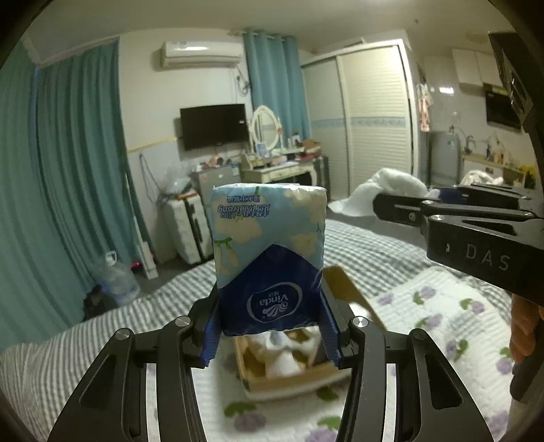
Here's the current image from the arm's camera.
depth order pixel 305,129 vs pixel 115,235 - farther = Pixel 305,129.
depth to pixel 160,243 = 181 cm.
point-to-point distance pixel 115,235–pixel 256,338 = 188 cm.
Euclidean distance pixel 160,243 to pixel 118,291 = 73 cm.
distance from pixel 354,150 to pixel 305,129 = 72 cm.
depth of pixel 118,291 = 115 cm.
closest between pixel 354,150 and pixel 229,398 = Pixel 229,398.
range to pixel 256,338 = 28 cm.
